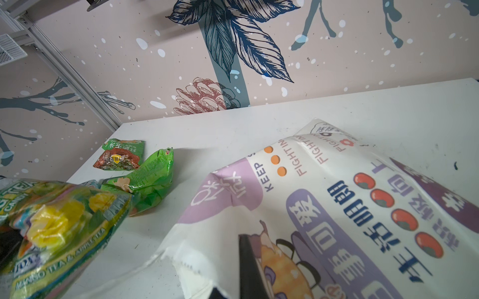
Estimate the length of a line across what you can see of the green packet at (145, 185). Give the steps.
True span ~ 8.7 cm
Edges: (136, 169), (156, 205)
Span in the image = sqrt((156 - 136)**2 + (205 - 169)**2) = 41 px
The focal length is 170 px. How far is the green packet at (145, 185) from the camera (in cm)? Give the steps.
Depth = focal length * true span / span in the image = 170 * 8.7 / 41 = 36.1 cm
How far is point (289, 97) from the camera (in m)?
0.518
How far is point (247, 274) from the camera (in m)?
0.067
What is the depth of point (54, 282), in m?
0.144
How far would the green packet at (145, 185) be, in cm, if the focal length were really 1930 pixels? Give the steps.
Depth = focal length * true span / span in the image = 1930 * 8.7 / 41 = 409.5 cm
